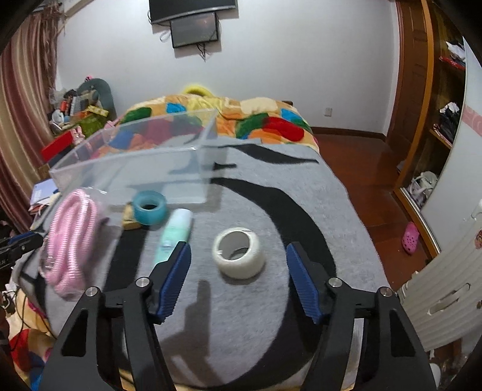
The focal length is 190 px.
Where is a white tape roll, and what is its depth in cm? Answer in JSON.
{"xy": [233, 249], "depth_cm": 15.0}
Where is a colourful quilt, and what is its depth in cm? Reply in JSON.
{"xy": [273, 121], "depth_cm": 64.1}
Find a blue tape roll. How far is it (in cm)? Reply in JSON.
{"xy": [153, 215], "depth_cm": 17.7}
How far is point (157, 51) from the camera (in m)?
1.15
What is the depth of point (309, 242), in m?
0.16
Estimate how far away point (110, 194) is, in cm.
20.5
